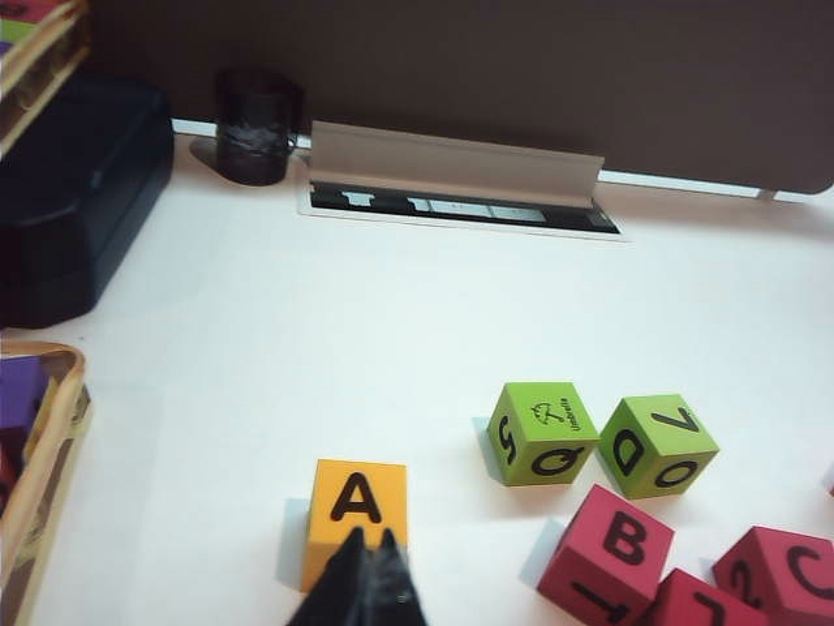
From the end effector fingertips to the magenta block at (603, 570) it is 25.9 cm.
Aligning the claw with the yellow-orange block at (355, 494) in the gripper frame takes 3.1 cm left and 15.7 cm down.
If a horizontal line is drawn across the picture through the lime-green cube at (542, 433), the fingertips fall below it.
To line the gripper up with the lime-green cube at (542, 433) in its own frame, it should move 8.0 cm right and 17.0 cm down.
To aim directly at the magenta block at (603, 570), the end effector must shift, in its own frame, down.
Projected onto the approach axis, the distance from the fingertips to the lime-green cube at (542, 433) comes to 22.9 cm.
